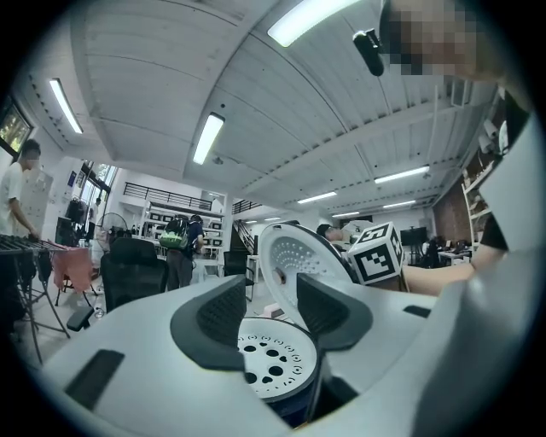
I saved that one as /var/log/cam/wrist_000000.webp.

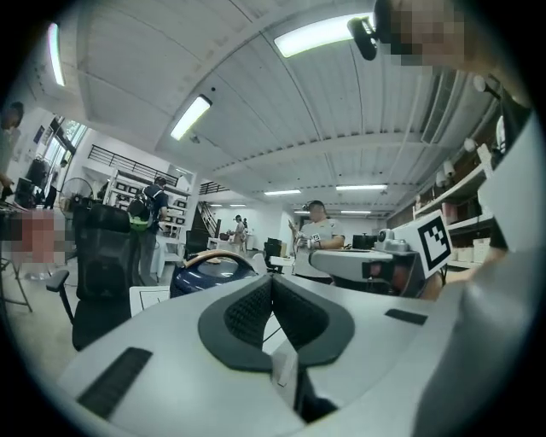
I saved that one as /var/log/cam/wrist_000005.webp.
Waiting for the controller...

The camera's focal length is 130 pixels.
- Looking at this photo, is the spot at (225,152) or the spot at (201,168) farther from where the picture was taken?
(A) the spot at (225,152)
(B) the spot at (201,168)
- (B) the spot at (201,168)
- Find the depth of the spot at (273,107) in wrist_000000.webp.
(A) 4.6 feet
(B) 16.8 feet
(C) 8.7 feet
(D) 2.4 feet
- (A) 4.6 feet
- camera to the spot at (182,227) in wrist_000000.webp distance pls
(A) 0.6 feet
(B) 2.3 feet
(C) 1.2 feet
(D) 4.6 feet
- (D) 4.6 feet
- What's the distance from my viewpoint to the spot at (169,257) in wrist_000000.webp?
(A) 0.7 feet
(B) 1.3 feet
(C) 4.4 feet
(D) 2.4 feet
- (C) 4.4 feet
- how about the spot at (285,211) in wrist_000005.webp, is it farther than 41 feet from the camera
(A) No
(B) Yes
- (A) No
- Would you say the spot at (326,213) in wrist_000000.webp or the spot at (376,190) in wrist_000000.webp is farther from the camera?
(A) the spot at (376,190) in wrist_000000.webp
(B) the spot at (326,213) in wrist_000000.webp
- (B) the spot at (326,213) in wrist_000000.webp
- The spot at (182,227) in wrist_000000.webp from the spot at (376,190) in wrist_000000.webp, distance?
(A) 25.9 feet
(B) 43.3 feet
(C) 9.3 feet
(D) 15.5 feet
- (D) 15.5 feet
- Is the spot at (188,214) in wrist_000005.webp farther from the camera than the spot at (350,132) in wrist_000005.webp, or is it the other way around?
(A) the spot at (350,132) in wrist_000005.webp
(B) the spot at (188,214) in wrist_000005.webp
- (B) the spot at (188,214) in wrist_000005.webp
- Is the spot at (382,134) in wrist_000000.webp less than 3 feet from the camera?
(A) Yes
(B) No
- (B) No
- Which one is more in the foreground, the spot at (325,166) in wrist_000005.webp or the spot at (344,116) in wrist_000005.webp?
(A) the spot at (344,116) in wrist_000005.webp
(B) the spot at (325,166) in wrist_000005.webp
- (A) the spot at (344,116) in wrist_000005.webp
